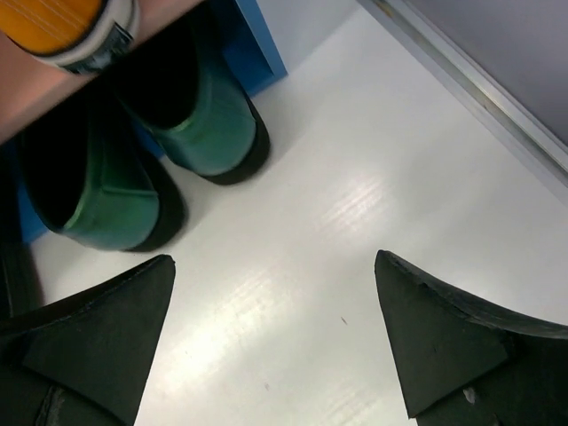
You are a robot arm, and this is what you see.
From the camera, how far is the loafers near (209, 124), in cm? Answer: Looks like 22.5cm.
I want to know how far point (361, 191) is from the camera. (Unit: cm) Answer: Point (361, 191) sits about 30.4cm away.
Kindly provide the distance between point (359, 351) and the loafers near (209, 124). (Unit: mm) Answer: approx 216mm
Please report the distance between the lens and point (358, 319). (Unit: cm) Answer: About 29.5cm.
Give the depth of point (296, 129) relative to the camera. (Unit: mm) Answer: About 321mm.
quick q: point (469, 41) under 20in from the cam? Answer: Yes
